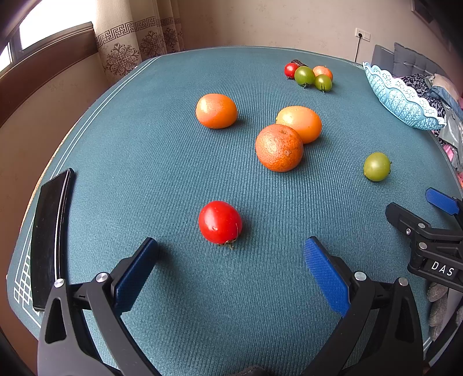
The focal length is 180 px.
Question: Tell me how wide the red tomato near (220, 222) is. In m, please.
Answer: 0.028 m

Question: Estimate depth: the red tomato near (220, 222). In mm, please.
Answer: 101 mm

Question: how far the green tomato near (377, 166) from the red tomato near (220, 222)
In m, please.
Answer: 0.147 m

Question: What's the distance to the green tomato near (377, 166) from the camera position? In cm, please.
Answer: 12.0 cm

